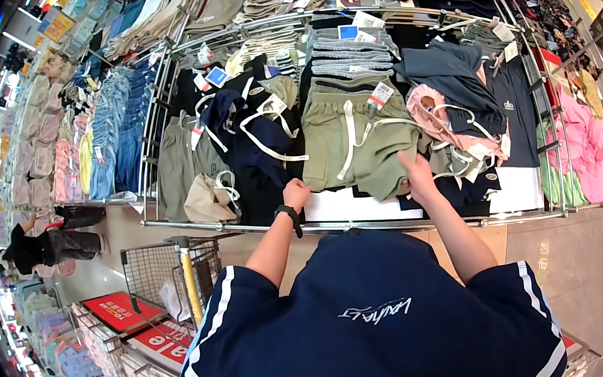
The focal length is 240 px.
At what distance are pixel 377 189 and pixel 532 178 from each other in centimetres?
62.5

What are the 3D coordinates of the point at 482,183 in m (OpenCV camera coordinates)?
(0.566, -0.013, 0.599)

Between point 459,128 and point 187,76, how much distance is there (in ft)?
3.335

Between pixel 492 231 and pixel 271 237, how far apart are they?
1.518 meters

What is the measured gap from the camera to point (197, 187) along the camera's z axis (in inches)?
29.53

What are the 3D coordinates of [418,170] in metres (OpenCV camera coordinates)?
(0.251, -0.039, 0.472)

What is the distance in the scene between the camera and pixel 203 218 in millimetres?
778

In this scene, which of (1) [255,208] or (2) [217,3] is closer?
(1) [255,208]

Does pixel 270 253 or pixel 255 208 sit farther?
pixel 255 208

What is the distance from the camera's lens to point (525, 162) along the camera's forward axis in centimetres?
56.7

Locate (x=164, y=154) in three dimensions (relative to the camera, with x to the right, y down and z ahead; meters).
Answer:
(-0.527, -0.127, 0.806)

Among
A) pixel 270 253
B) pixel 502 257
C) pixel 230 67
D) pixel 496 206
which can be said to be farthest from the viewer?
pixel 502 257

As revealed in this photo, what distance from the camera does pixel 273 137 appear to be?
2.093 ft

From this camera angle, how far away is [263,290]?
398 millimetres

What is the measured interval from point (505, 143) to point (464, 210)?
0.265 metres

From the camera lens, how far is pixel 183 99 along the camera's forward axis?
84.8cm

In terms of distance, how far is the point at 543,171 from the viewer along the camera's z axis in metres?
0.557

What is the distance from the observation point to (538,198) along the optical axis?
0.562m

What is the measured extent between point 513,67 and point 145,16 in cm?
210.7

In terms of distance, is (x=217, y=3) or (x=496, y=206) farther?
(x=217, y=3)

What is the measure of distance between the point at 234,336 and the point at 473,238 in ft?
1.423

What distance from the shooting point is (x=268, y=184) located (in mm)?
699

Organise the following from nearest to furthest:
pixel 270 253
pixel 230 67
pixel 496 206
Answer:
pixel 270 253 < pixel 496 206 < pixel 230 67
